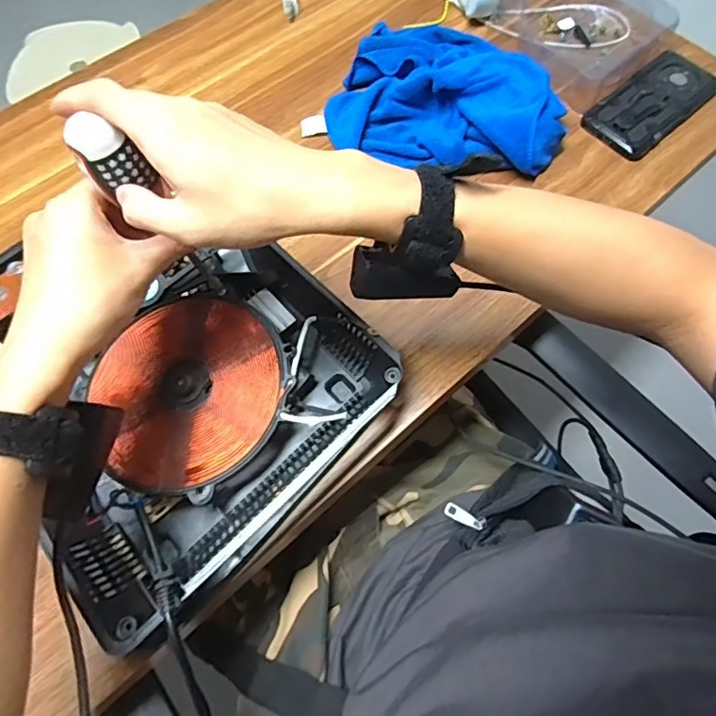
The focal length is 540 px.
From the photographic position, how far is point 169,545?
0.450 meters

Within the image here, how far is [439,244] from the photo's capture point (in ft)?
0.993

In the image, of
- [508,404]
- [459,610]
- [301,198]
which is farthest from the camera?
[508,404]

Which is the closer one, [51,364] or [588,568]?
[51,364]

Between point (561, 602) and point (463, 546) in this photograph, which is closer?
point (561, 602)

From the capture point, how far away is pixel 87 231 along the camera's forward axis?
1.067 feet

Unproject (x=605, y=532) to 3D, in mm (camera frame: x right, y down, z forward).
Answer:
(190, 132, 413)

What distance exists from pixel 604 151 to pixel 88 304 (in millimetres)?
531

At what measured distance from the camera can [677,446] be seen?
1.779ft

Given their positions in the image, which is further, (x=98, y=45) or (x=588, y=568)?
(x=98, y=45)

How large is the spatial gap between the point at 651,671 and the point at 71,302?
36.1 cm

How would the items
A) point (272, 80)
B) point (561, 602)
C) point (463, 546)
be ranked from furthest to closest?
point (272, 80)
point (463, 546)
point (561, 602)

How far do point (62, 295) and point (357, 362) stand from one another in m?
0.230

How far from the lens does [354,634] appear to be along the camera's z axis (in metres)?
0.513

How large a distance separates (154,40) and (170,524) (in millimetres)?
610

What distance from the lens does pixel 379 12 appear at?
2.215 feet

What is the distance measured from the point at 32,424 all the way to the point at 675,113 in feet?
2.157

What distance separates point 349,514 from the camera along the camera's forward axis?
0.585m

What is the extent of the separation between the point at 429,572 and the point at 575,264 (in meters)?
0.327

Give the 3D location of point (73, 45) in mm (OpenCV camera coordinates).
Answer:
(-587, -652, 1118)

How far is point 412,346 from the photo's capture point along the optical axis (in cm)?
49.5

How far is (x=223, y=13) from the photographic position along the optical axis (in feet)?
2.272

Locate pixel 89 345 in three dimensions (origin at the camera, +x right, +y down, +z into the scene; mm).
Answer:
(-147, -9, 318)
